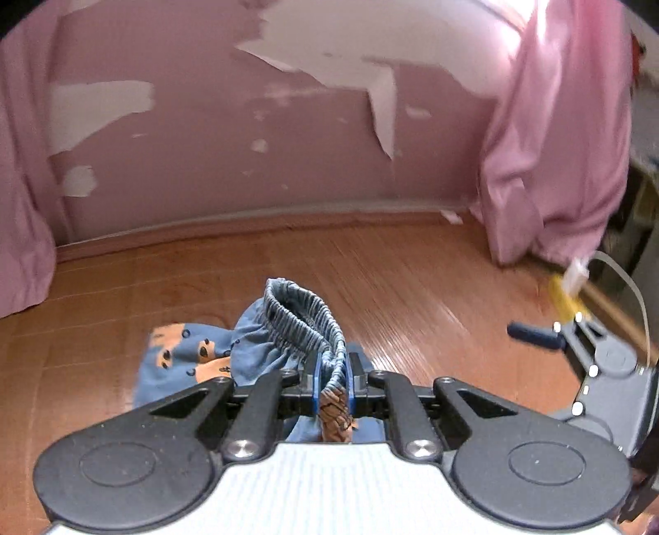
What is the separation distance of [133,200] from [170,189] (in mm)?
73

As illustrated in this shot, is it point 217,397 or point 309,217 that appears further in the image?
point 309,217

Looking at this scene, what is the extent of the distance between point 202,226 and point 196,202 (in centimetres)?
5.8

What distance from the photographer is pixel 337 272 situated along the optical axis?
17.38 inches

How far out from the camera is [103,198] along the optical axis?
0.41m

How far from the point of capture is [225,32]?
1.111ft

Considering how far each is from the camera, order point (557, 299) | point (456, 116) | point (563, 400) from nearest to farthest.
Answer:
point (563, 400), point (557, 299), point (456, 116)

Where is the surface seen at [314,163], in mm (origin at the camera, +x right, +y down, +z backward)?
(-34, -228, -545)

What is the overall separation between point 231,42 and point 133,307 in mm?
426

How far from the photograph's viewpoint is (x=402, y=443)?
0.205ft

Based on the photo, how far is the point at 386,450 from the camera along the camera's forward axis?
0.06m

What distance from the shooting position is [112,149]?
0.38 m

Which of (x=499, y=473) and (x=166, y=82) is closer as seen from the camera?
(x=499, y=473)

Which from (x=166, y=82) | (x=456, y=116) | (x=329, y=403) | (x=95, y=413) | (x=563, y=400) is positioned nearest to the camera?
(x=329, y=403)

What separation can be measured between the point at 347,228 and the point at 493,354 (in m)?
0.33

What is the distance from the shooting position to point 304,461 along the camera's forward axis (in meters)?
0.06

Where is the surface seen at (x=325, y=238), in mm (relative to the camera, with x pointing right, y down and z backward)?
(-12, -78, -509)

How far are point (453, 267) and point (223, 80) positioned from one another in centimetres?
50.3

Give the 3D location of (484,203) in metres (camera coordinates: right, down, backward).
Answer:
(0.310, -0.164, -0.551)

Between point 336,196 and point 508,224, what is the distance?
35.2 centimetres

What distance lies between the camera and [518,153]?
20.37 inches

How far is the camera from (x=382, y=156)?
23.11 inches

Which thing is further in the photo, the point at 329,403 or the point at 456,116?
the point at 456,116
